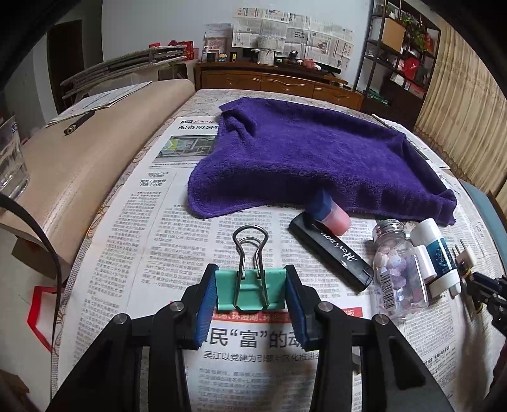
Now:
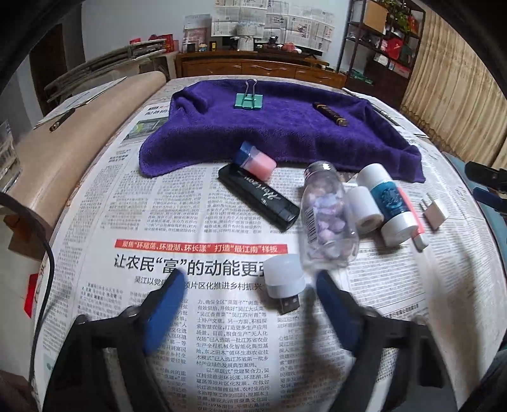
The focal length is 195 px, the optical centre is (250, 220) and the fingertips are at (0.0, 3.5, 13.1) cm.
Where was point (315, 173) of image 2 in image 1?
[387, 233]
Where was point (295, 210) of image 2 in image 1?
[370, 273]
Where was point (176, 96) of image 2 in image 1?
[226, 115]
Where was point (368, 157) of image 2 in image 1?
[419, 207]
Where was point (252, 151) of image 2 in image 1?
[332, 206]
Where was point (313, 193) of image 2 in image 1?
[385, 254]
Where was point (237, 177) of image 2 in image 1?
[313, 232]
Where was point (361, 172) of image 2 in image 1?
[416, 226]
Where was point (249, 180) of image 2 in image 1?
[326, 237]
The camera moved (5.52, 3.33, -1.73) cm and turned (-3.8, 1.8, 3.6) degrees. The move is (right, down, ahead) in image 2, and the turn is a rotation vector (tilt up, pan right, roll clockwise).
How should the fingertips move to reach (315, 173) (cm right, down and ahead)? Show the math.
Match in image 1: (387, 233)
Lens distortion: too large to triangulate
Depth: about 15.0 cm
Right of the camera: about 5.3 cm
Down from the camera: about -3.8 cm
Offset = (right, down, depth) - fingertips = (5.3, -3.8, 15.0) - (0.0, 3.5, 13.1) = (5.3, -7.3, 1.9) cm
Between the fingers? no
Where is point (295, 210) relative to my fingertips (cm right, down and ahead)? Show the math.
Match in image 1: (370, 273)
Lens distortion: too large to triangulate
Depth: about 14.6 cm
Right of the camera = (x - centre x) * depth / focal length = (295 - 250) * 14.6 / 195 = 3.4 cm
Down from the camera = (y - centre y) * depth / focal length = (210 - 220) * 14.6 / 195 = -0.7 cm
Offset = (right, down, depth) - fingertips = (3.4, -0.7, 14.6) - (0.0, 3.5, 13.1) = (3.4, -4.2, 1.5) cm
Between the fingers? no
